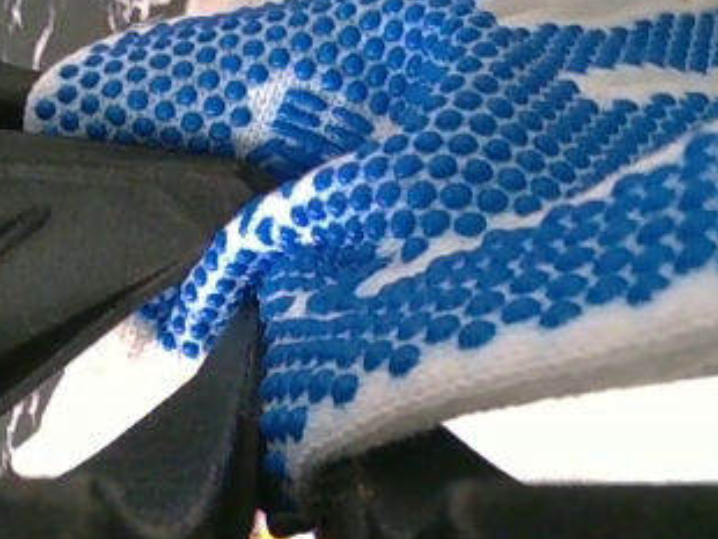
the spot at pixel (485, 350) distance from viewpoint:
8.0 cm.
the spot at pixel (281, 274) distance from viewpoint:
12.2 cm.
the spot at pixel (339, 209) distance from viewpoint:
11.6 cm.
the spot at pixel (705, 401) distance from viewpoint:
22.8 cm.
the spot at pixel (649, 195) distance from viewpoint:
7.7 cm.
